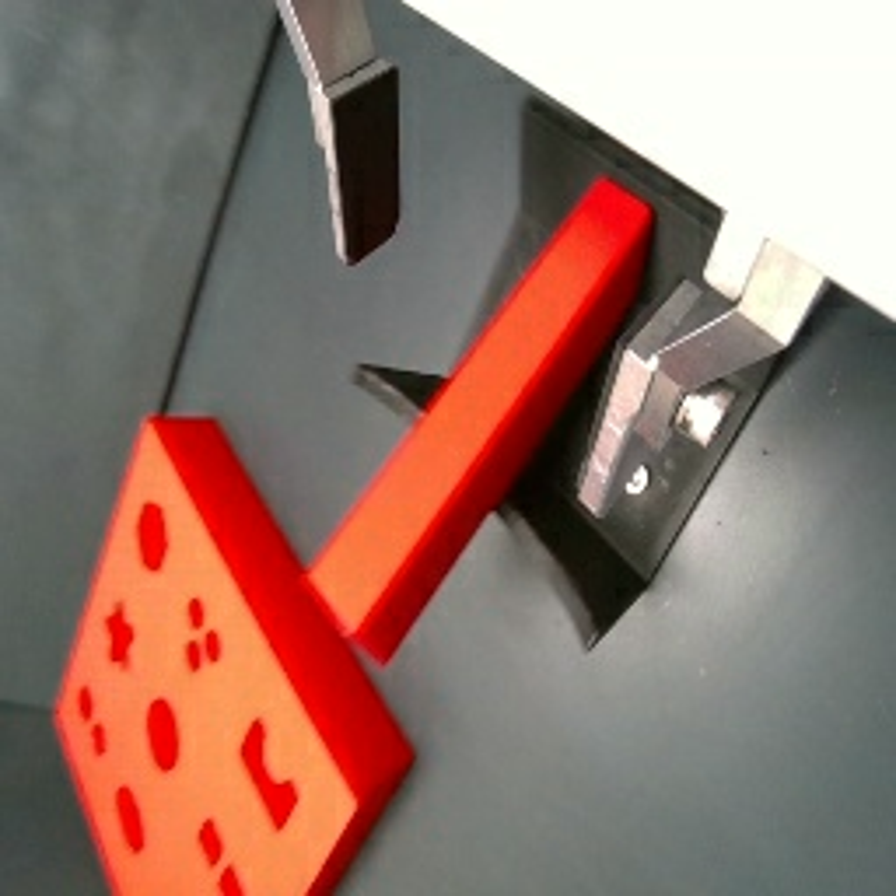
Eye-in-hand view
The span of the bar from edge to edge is 3.9 centimetres.
